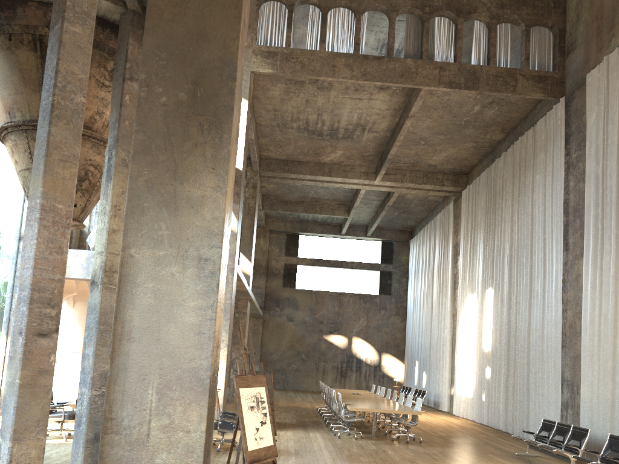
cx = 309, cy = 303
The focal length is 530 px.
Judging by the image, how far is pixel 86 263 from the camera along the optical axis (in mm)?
12951

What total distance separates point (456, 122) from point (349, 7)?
193 inches

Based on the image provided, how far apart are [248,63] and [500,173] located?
872 centimetres

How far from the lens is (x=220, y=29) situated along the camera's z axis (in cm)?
608

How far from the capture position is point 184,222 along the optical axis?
19.2ft

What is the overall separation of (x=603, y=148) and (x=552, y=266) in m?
3.07

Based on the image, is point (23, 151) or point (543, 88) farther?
point (543, 88)

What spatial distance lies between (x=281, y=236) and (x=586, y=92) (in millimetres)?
19226

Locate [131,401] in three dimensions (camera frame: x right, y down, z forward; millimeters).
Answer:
(-1883, 1034, 5619)

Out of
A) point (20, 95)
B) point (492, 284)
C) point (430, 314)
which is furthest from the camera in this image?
point (430, 314)

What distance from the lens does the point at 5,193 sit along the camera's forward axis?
52411 millimetres

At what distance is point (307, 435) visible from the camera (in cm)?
1235

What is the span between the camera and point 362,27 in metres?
13.8

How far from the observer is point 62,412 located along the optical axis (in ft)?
31.9

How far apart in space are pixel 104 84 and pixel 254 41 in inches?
260

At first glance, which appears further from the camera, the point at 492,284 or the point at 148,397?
the point at 492,284

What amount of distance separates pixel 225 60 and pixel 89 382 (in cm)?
423

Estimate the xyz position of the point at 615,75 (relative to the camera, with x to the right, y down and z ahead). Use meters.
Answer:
(6.39, -4.77, 11.11)

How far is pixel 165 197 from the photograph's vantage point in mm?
5853

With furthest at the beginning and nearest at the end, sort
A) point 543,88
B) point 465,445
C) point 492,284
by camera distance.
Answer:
point 492,284 > point 543,88 > point 465,445

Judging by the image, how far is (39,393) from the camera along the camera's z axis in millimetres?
4980

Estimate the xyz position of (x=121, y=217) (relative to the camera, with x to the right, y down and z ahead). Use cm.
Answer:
(-249, -114, 702)

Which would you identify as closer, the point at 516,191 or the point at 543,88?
the point at 543,88
